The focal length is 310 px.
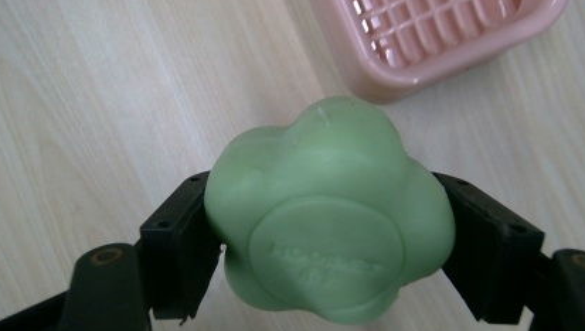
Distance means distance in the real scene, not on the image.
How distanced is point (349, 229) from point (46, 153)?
166mm

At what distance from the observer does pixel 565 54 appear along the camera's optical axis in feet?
0.48

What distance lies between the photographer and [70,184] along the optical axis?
0.16 metres

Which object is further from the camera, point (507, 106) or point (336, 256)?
point (507, 106)

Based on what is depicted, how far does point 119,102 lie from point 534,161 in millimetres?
207

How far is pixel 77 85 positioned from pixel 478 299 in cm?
18.6

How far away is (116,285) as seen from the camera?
0.06 meters

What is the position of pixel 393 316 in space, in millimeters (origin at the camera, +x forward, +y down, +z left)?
(157, 78, -52)

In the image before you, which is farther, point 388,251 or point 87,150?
point 87,150

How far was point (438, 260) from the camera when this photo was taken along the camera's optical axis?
72 mm

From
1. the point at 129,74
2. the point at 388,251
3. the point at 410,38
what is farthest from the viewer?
the point at 129,74

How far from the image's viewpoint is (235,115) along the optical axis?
0.15 metres

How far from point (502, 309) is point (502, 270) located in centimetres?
1.0

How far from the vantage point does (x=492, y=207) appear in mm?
73

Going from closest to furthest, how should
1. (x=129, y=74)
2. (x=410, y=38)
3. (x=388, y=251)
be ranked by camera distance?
1. (x=388, y=251)
2. (x=410, y=38)
3. (x=129, y=74)

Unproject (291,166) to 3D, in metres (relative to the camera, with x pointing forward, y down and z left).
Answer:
(0.064, 0.000, 0.000)

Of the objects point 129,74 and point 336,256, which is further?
point 129,74

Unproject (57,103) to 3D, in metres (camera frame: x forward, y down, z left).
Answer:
(0.154, -0.031, 0.118)

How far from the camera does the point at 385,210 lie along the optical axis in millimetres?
64

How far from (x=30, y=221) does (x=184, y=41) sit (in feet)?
0.40

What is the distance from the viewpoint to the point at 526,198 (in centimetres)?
15.1

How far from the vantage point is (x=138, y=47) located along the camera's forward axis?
15.2 cm

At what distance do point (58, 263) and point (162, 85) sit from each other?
0.11 meters
